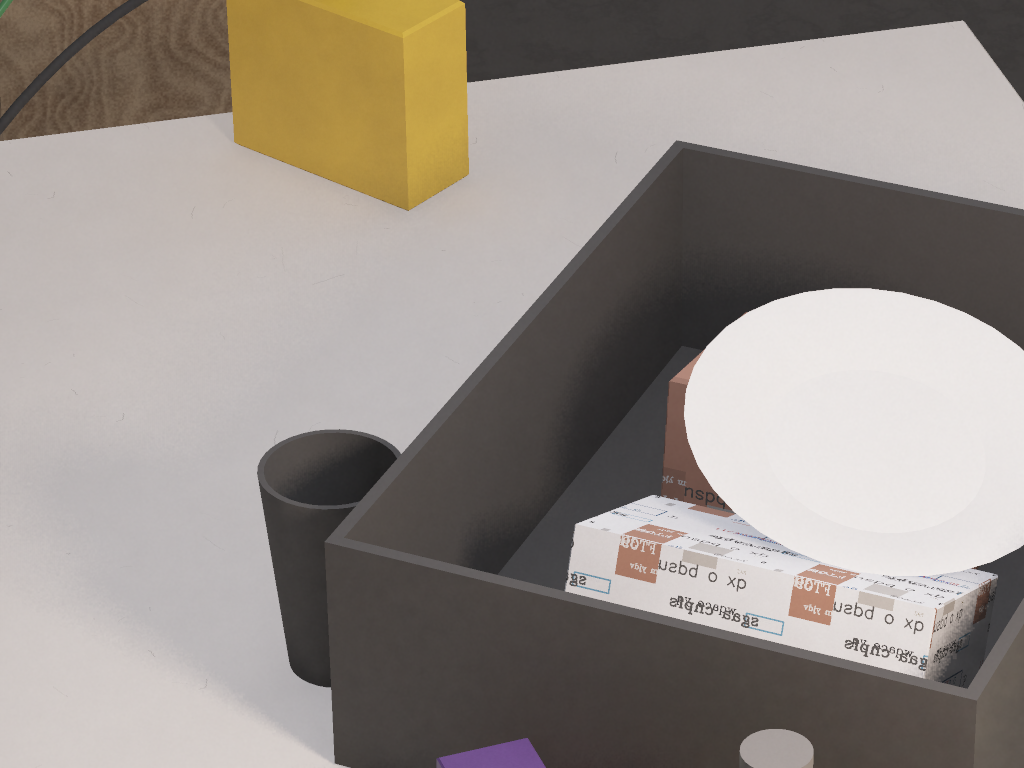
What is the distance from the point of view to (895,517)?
1.965 metres

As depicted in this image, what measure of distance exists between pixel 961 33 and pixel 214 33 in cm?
89.8

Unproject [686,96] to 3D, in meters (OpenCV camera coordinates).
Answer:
(0.101, -0.166, 2.493)

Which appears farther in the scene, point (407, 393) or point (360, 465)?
point (407, 393)

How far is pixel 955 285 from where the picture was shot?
2159 millimetres

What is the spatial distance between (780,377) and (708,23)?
1943 millimetres

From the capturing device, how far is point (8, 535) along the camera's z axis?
83.17 inches

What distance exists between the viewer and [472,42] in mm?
3905

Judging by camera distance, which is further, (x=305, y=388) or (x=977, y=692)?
(x=305, y=388)

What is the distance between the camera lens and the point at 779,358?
2.020m

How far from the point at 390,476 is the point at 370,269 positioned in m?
0.413

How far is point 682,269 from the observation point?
222.4 centimetres

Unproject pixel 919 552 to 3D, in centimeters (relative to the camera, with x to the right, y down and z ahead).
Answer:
(18.3, 7.6, 193.9)

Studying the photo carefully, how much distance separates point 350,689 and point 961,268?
0.422 meters

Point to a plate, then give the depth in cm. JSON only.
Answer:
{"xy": [866, 430], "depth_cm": 200.1}

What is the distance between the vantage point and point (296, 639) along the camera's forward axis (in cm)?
199.1

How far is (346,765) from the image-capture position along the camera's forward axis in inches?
76.59

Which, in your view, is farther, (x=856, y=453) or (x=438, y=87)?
(x=438, y=87)
